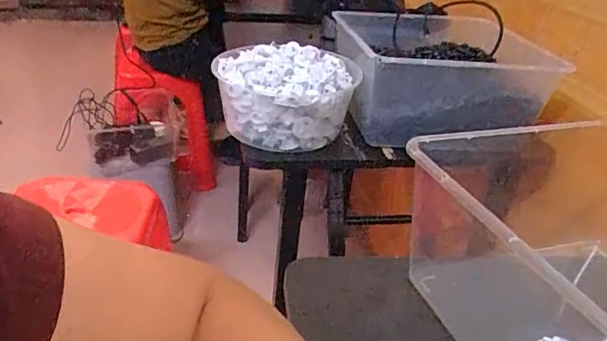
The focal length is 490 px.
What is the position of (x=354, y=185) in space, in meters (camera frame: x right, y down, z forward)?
(0.083, 0.025, 0.810)

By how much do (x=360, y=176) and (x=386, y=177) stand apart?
0.129 ft

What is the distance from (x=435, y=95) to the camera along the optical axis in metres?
0.73

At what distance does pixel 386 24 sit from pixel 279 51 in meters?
0.34

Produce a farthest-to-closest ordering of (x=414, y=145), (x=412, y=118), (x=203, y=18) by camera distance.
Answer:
(x=203, y=18)
(x=412, y=118)
(x=414, y=145)

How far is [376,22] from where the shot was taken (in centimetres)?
101.6

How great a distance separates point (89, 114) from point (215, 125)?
0.57 metres

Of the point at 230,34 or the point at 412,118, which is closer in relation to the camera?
the point at 412,118

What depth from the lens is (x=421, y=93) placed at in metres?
0.72

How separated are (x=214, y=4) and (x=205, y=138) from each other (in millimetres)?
619

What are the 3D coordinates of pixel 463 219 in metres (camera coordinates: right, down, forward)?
(0.169, 0.052, 0.537)

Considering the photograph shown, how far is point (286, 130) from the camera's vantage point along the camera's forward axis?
28.49 inches

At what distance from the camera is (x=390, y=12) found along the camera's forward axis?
38.12 inches

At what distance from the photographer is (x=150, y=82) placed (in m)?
2.02

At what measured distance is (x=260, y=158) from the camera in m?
0.78

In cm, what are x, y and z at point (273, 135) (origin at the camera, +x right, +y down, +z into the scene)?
(-4.6, -5.2, 73.7)

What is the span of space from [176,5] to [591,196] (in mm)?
1667

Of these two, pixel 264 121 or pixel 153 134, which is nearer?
pixel 264 121

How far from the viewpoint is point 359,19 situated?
101.4cm

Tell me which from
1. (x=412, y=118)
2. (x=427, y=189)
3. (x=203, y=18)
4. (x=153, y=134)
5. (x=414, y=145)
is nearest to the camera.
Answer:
(x=414, y=145)

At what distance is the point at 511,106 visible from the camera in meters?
0.76

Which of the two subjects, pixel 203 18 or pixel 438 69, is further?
pixel 203 18

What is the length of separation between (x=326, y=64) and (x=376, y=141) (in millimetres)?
162
